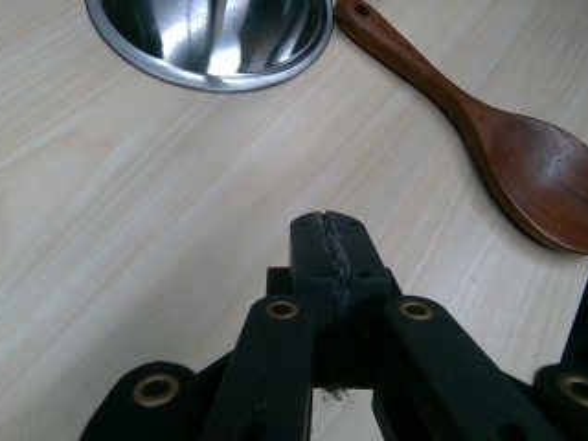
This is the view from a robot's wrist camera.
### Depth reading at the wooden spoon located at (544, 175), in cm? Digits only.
22.6

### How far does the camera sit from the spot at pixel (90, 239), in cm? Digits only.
17.5

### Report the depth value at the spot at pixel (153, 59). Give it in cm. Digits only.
21.3

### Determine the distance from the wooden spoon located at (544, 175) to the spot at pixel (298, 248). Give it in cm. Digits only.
19.4

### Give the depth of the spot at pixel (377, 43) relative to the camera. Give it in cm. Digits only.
24.4

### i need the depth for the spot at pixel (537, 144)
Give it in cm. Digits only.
23.3

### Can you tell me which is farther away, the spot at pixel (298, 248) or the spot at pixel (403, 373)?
spot at pixel (298, 248)

